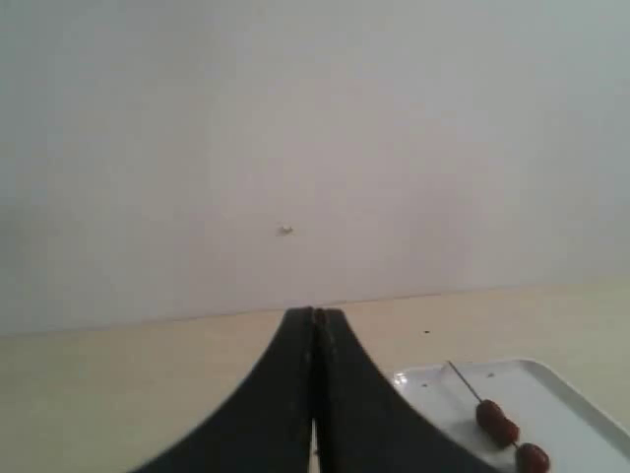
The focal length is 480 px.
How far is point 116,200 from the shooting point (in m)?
0.631

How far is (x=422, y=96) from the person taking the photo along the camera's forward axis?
2.295ft

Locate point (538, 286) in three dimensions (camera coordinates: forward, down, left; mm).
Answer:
(844, 124, -390)

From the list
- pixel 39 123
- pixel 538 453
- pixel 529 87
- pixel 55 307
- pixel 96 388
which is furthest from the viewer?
pixel 529 87

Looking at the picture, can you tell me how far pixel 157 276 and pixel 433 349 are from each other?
1.258 ft

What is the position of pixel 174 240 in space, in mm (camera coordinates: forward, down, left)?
(666, 36, 190)

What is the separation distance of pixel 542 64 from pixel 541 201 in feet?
0.717

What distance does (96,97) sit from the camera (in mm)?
591

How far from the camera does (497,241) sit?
2.650ft

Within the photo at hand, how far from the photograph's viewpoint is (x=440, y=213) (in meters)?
0.764

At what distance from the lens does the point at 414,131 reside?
2.336 ft

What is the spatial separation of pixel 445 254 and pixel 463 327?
0.138 metres

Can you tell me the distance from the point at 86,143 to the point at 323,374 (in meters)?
0.595

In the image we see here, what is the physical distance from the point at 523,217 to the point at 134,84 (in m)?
0.625

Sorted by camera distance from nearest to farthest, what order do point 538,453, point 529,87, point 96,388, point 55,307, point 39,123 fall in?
point 538,453
point 96,388
point 39,123
point 55,307
point 529,87

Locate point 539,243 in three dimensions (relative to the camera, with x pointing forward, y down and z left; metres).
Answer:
(0.832, 0.050, -0.386)

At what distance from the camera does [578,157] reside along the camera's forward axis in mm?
801

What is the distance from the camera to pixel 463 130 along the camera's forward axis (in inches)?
28.85

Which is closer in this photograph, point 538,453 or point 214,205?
point 538,453

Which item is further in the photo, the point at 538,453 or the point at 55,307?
the point at 55,307

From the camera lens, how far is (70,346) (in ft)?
2.033

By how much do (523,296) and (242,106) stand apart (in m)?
0.540

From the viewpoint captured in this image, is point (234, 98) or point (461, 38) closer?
point (234, 98)
